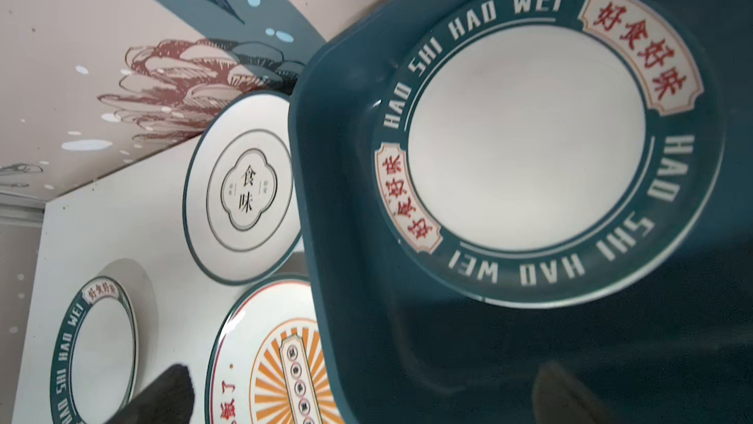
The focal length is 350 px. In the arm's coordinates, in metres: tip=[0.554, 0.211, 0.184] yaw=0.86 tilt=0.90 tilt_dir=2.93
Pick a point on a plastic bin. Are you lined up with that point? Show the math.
Plastic bin: pixel (461, 387)
Going straight down, the gripper lands at: (488, 329)
Gap right in the image ≈ -0.018 m
Gap up in the image ≈ -0.033 m
Image right, in the arm's axes = (cos(yaw), sin(yaw)) = (cos(0.86), sin(0.86)) = (0.652, 0.758)
Image up, in the arm's axes = (-sin(yaw), cos(yaw)) = (-0.758, 0.652)
Move = gap right × image right + gap up × image up = -0.018 × (0.652, 0.758) + (-0.033) × (-0.758, 0.652) = (0.013, -0.035) m
Goal = tip + move = (0.554, 0.211) + (0.013, -0.035) = (0.567, 0.176) m
Length of the move = √(0.013² + (-0.035)²) = 0.037 m
Lined up (within 0.02 m)? 0.037 ≥ 0.02, so no
